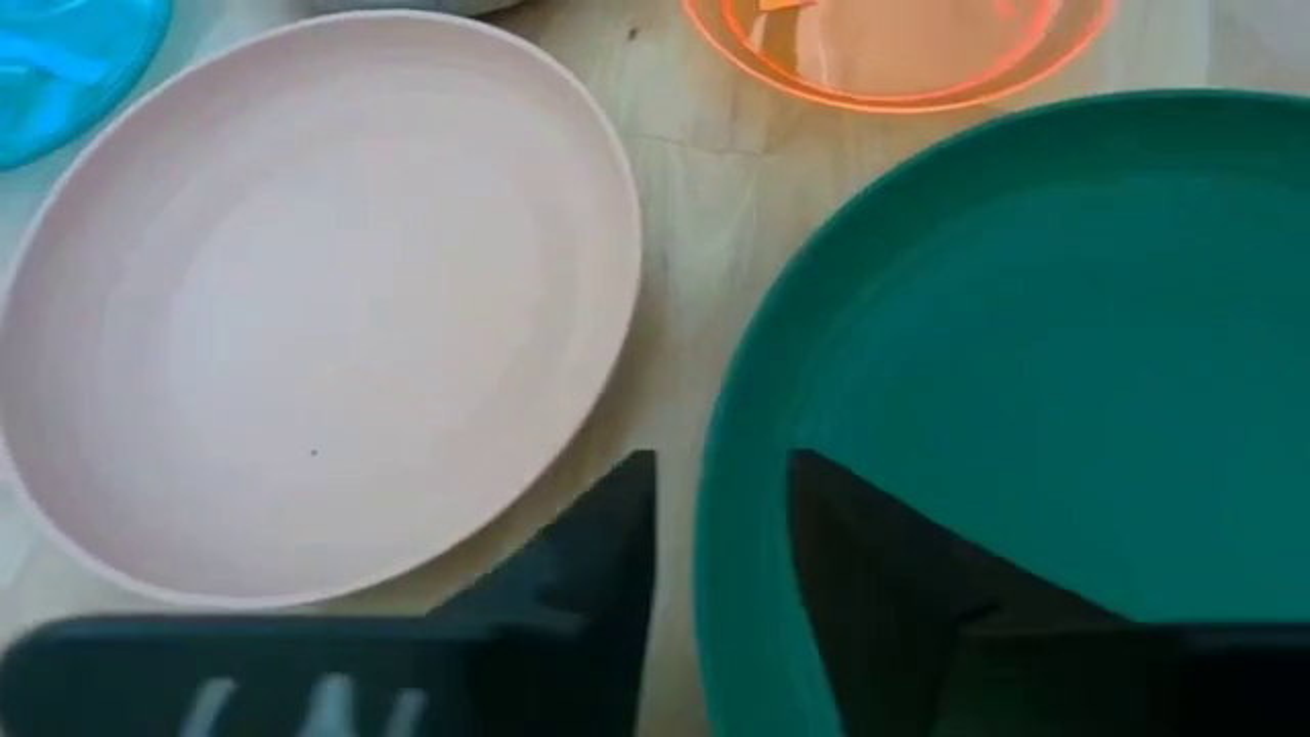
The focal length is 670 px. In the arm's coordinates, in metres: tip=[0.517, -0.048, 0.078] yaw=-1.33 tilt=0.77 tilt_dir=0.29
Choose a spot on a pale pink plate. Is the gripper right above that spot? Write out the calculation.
Pale pink plate: at (308, 308)
Spot straight below the gripper: (714, 550)
Gap right in the image ≈ -0.138 m
Gap up in the image ≈ 0.088 m
Image right, in the arm's axes = (cos(yaw), sin(yaw)) = (cos(-1.33), sin(-1.33)) = (0.238, -0.971)
Image up, in the arm's axes = (-sin(yaw), cos(yaw)) = (0.971, 0.238)
Move = gap right · image right + gap up · image up = -0.138 · (0.238, -0.971) + 0.088 · (0.971, 0.238) = (0.053, 0.155) m
Goal = tip + move = (0.517, -0.048) + (0.053, 0.155) = (0.570, 0.107) m
Length of the move = √(0.053² + 0.155²) = 0.164 m
Lined up (within 0.02 m)? 0.164 ≥ 0.02, so no
